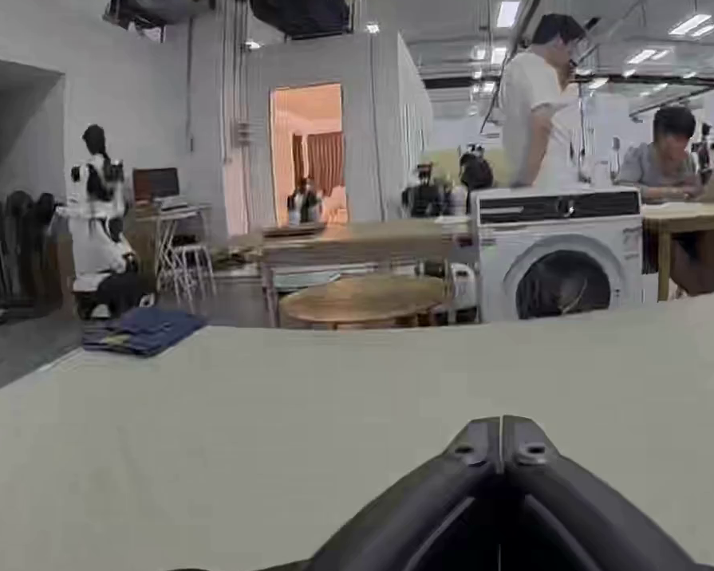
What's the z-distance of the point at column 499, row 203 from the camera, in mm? 1427 mm.
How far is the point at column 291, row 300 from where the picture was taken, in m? 2.089 m.
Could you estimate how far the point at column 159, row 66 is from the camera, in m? 5.505 m.
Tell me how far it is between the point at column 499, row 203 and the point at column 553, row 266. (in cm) 30.0 cm.
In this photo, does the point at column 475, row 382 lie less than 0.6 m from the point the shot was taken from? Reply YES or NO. NO.
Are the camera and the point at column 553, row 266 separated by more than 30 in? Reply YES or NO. YES.
